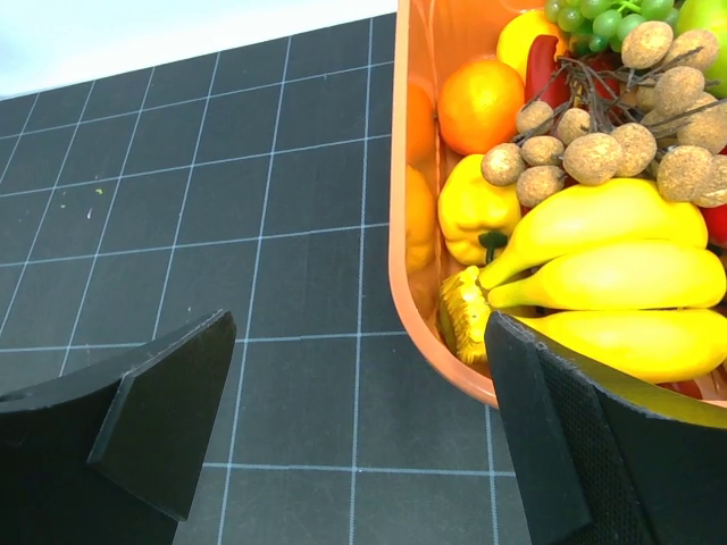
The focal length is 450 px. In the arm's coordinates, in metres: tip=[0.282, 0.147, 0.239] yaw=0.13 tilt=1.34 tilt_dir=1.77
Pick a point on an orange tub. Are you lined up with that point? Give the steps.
Orange tub: pixel (443, 34)
Spot straight below the gripper: (442, 418)
Offset right in the picture ~ 0.035 m
Offset up in the picture ~ 0.307 m
Picture right, in the arm's axes = (cos(yaw), sin(yaw)) = (cos(0.13), sin(0.13)) = (0.992, 0.130)
Picture up, in the arm's axes = (-sin(yaw), cos(yaw)) = (-0.130, 0.992)
Move = offset right * picture right + offset up * picture up = 0.035 * (0.992, 0.130) + 0.307 * (-0.130, 0.992) = (-0.005, 0.309) m
New position = tip + move = (0.282, 0.147) + (-0.005, 0.309) = (0.277, 0.456) m
Distance to move = sqrt((-0.005)**2 + 0.309**2) = 0.309 m
Lined up (within 0.02 m)? 0.309 >= 0.02, so no
